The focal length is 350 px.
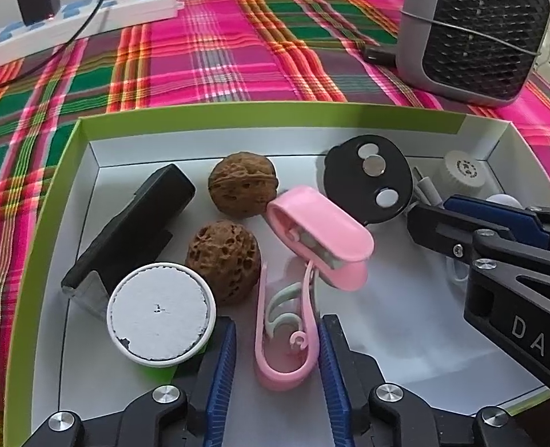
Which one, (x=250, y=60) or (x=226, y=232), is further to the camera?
(x=250, y=60)

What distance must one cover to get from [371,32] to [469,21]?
14.3 centimetres

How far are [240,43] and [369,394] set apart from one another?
0.279m

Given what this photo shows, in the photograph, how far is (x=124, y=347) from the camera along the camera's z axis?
3.56 inches

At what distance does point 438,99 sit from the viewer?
0.238 meters

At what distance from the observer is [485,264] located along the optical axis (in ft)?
0.291

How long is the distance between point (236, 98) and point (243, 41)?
0.098 m

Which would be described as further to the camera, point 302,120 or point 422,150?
point 422,150

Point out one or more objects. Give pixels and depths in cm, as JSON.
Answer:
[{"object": "pink hook clip", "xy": [285, 334], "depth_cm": 11.8}, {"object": "black disc", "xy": [367, 174], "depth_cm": 15.2}, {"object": "black bar", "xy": [133, 226], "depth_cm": 12.3}, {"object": "green-rimmed white box", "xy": [70, 191], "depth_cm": 13.7}, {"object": "white power strip", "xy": [70, 20], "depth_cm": 26.4}, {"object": "pink clip case", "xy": [322, 231], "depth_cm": 13.0}]

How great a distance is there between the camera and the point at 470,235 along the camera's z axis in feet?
0.392

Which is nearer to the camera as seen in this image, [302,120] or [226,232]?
[226,232]

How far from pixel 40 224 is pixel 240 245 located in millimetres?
76

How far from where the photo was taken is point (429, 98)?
9.34 inches

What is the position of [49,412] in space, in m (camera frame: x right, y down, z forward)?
(-0.081, 0.066, 0.093)

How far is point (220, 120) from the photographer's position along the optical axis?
0.528 ft

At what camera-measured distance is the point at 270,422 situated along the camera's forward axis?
0.358ft

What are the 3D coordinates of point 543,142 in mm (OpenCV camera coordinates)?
(230, -72, 231)

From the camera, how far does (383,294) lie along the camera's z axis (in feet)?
0.465
